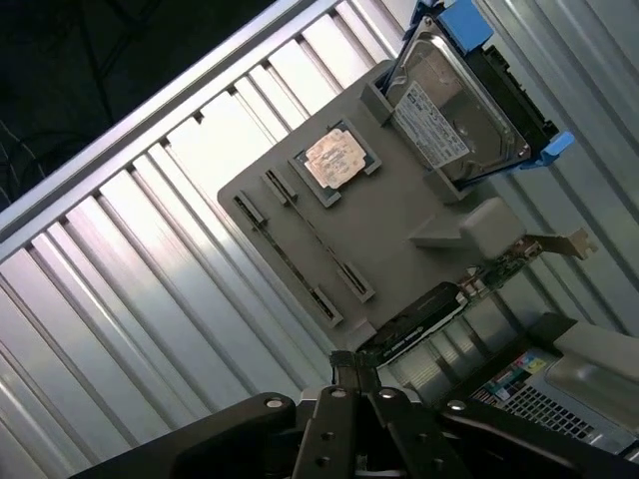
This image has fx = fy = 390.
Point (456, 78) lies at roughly 8.9 inches from the camera.
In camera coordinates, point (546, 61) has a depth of 14.8 inches.
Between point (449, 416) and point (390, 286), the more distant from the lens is point (390, 286).
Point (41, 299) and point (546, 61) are 21.0 inches apart.
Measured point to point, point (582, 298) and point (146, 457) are 16.5 inches apart.
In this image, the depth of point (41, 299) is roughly 14.4 inches.
